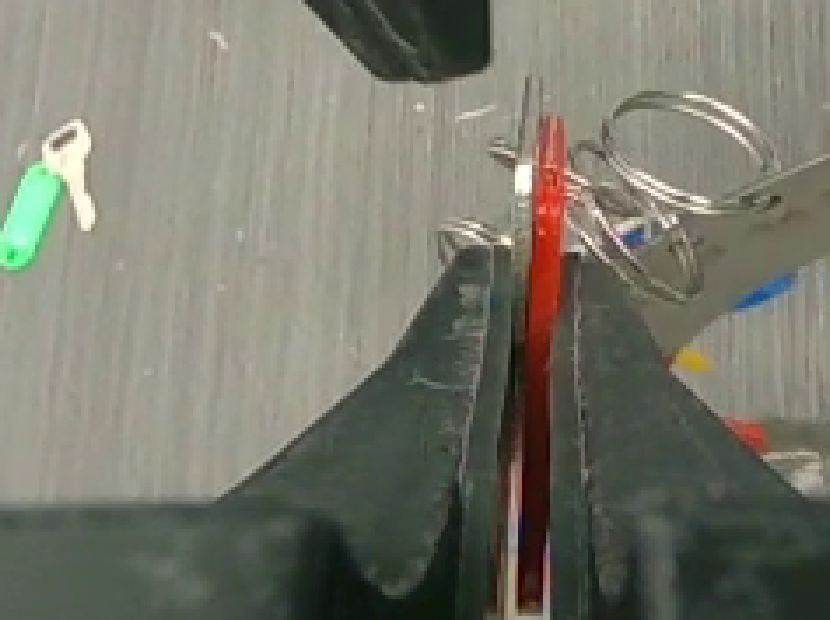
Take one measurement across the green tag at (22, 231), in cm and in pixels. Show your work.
True size ≈ 4.6 cm
Edges: (9, 266), (48, 169)
Apparent size = √((48 - 9)² + (266 - 169)²) = 105 px
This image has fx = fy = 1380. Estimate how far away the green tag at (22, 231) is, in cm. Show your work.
Distance from the camera = focal length · true size / apparent size = 1380 · 4.6 / 105 = 60.5 cm
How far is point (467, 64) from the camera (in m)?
0.184
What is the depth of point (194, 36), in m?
0.585
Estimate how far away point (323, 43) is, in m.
0.548
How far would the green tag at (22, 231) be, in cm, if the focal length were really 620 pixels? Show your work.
Distance from the camera = focal length · true size / apparent size = 620 · 4.6 / 105 = 27.2 cm
